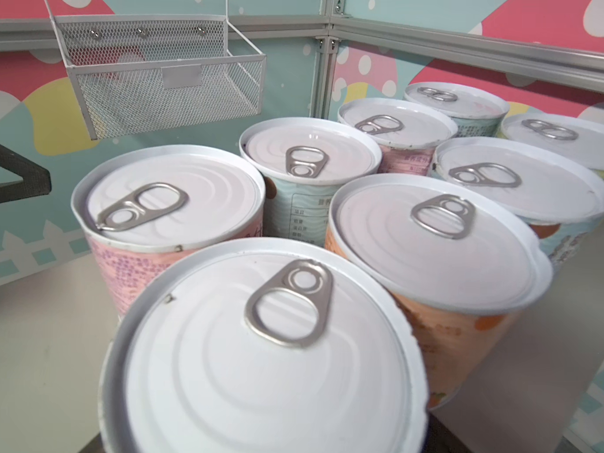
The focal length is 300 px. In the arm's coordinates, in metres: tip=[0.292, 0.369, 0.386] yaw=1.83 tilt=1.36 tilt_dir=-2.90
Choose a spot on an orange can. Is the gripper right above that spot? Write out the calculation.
Orange can: at (457, 258)
Spot straight below the gripper: (271, 421)
Error right in the image ≈ 0.061 m
Error up in the image ≈ 0.035 m
Image right, in the arm's axes = (cos(yaw), sin(yaw)) = (cos(1.83), sin(1.83)) = (-0.256, 0.967)
Image up, in the arm's axes = (-sin(yaw), cos(yaw)) = (-0.967, -0.256)
Move = error right × image right + error up × image up = 0.061 × (-0.256, 0.967) + 0.035 × (-0.967, -0.256) = (-0.049, 0.050) m
New position = tip + move = (0.292, 0.369) + (-0.049, 0.050) = (0.243, 0.419) m
Length of the move = √((-0.049)² + 0.050²) = 0.070 m
Lined up (within 0.02 m)? 0.070 ≥ 0.02, so no
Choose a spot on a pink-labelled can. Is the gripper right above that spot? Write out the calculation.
Pink-labelled can: at (166, 201)
Spot straight below the gripper: (271, 421)
Error right in the image ≈ -0.044 m
Error up in the image ≈ 0.062 m
Image right, in the arm's axes = (cos(yaw), sin(yaw)) = (cos(1.83), sin(1.83)) = (-0.256, 0.967)
Image up, in the arm's axes = (-sin(yaw), cos(yaw)) = (-0.967, -0.256)
Move = error right × image right + error up × image up = -0.044 × (-0.256, 0.967) + 0.062 × (-0.967, -0.256) = (-0.049, -0.058) m
New position = tip + move = (0.292, 0.369) + (-0.049, -0.058) = (0.243, 0.311) m
Length of the move = √((-0.049)² + (-0.058)²) = 0.076 m
Lined up (within 0.02 m)? 0.076 ≥ 0.02, so no
